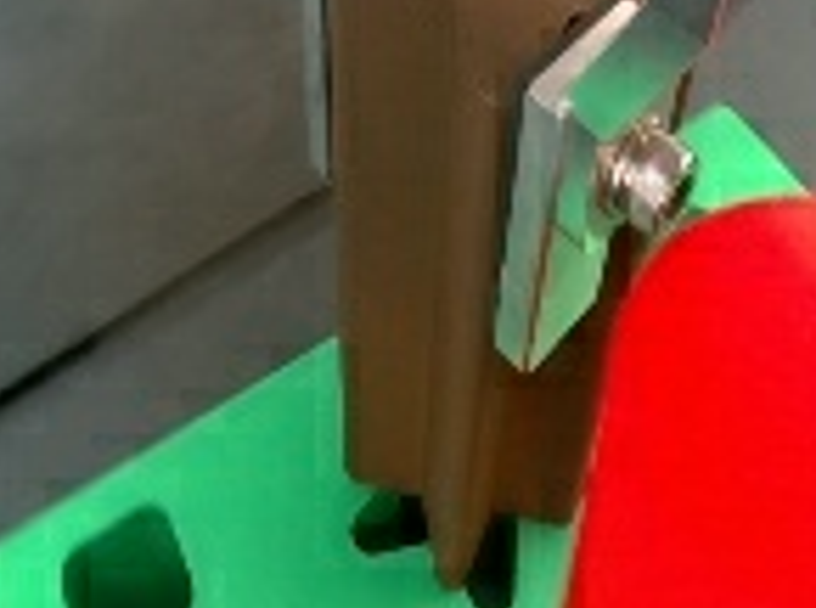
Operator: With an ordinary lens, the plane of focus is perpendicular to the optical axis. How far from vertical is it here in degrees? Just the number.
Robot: 48
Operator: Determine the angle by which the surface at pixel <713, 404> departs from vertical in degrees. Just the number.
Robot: 89
